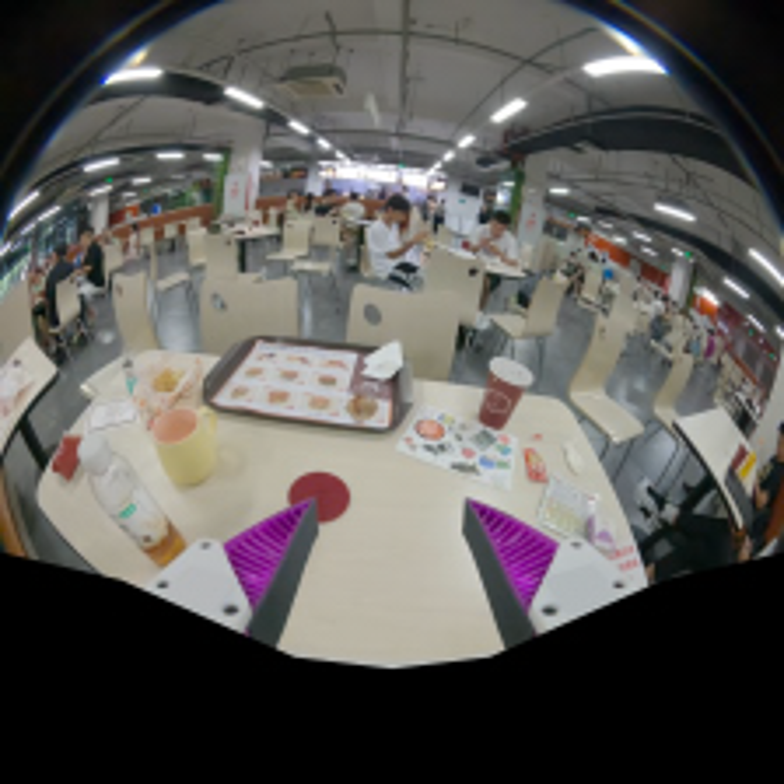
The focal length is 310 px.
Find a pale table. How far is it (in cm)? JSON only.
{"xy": [393, 519], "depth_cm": 40.2}
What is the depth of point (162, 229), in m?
4.67
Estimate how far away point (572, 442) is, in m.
0.59
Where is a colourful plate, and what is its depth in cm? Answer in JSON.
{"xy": [456, 446], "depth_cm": 54.2}
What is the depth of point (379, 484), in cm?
45.0
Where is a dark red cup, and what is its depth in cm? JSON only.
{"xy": [505, 390], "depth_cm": 53.9}
